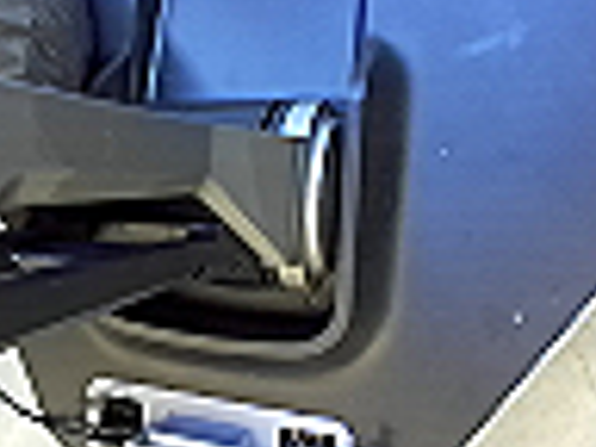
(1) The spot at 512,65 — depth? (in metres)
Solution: 0.299
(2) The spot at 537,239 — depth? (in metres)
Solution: 0.312
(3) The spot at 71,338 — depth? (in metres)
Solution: 0.452
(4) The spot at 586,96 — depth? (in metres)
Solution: 0.300
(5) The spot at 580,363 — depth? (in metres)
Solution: 0.639
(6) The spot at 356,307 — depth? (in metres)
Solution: 0.306
